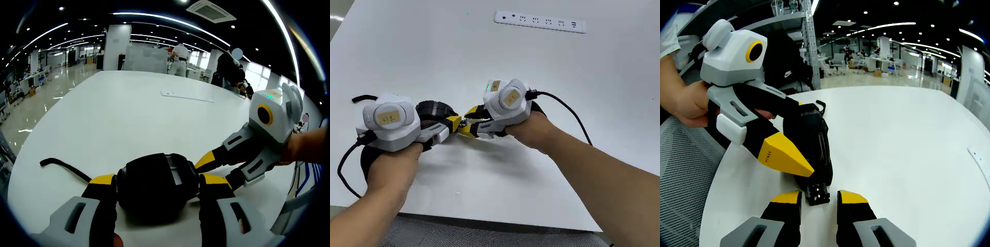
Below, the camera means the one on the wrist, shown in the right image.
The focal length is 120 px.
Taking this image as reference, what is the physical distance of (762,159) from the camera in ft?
0.276

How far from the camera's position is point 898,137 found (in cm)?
21.7

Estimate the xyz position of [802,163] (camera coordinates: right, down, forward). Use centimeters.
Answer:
(-1.8, 3.2, 9.3)

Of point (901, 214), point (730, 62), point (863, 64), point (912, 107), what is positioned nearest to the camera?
point (730, 62)

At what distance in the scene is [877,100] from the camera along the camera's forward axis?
0.379m

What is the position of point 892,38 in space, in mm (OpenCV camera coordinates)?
(3361, -4257, 4249)

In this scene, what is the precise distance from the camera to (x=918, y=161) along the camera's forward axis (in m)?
0.158

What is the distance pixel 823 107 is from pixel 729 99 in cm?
28.3

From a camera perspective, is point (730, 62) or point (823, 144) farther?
point (823, 144)

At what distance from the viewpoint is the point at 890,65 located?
379.8 cm

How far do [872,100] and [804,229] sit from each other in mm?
385

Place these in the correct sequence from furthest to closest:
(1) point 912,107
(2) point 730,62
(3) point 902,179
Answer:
(1) point 912,107
(3) point 902,179
(2) point 730,62

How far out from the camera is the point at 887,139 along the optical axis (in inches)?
8.58

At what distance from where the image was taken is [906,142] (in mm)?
203

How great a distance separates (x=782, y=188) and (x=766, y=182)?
29 millimetres

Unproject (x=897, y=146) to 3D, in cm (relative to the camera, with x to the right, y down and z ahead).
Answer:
(13.8, 4.0, 19.9)

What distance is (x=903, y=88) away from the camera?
497mm

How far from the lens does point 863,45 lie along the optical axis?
5.055m

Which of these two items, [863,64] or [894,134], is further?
[863,64]

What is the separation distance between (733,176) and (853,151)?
22.4cm

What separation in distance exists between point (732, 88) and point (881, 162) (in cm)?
22.7

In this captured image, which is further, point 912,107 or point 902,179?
point 912,107
